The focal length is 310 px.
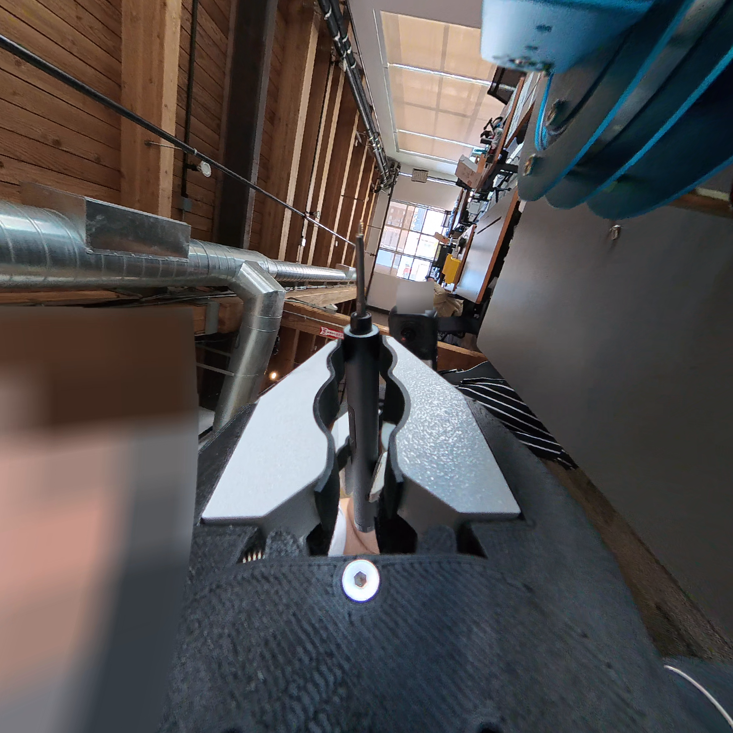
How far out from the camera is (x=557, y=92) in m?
0.10

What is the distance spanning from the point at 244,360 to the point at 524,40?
311.4 centimetres

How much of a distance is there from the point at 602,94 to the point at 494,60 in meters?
0.04

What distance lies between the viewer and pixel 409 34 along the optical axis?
179.33 inches

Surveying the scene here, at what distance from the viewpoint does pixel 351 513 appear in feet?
0.78

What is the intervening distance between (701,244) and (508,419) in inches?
10.30

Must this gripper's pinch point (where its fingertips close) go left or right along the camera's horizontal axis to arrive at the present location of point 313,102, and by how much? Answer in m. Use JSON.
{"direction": "left", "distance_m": 0.754}

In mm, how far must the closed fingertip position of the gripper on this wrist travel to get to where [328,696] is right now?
127

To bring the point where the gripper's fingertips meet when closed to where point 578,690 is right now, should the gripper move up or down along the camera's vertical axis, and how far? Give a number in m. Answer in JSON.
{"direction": "down", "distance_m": 0.055}

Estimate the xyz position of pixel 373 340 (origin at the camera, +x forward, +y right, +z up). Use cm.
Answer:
(13.2, 0.3, 1.1)

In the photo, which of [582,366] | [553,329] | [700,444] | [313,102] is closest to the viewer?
[700,444]

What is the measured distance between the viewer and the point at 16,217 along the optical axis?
4.003ft

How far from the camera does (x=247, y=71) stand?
9.366 feet

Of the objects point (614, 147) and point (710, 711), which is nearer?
point (614, 147)

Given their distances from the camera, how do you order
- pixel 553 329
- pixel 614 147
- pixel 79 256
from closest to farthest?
pixel 614 147 → pixel 553 329 → pixel 79 256

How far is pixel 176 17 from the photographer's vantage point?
6.487 ft

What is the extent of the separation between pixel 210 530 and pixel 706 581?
137 mm

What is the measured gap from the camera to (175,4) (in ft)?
6.40

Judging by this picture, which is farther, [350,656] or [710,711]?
[710,711]

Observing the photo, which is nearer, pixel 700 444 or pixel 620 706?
pixel 620 706

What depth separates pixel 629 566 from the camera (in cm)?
123.6

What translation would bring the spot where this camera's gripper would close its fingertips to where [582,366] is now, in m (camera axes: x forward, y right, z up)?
(0.024, 0.126, -0.013)

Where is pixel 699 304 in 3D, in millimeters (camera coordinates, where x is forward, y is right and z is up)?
(115, 125, 23)

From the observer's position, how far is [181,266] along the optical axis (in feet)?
6.75

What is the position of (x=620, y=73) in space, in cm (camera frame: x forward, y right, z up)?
(6.2, 5.1, 5.9)

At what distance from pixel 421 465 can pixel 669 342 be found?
0.12 m

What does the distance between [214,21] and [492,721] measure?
417.2cm
